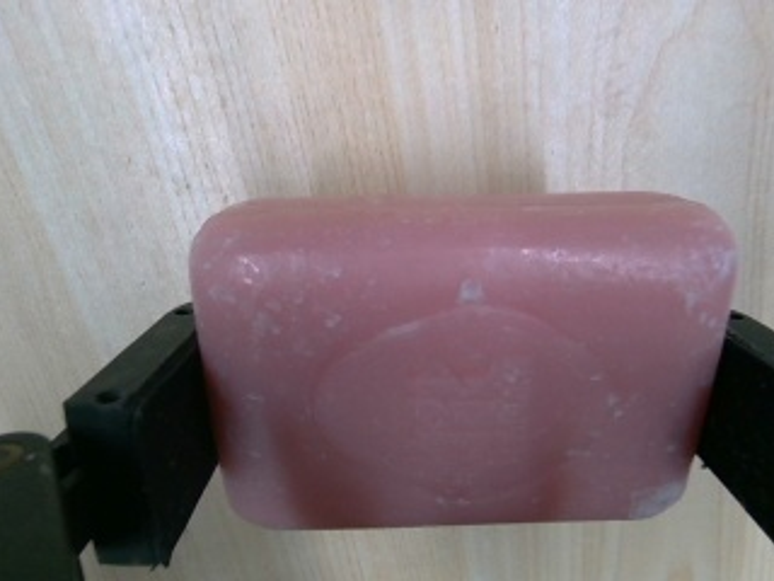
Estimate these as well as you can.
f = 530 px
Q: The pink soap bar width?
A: 45 millimeters
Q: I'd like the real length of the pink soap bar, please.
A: 68 millimeters
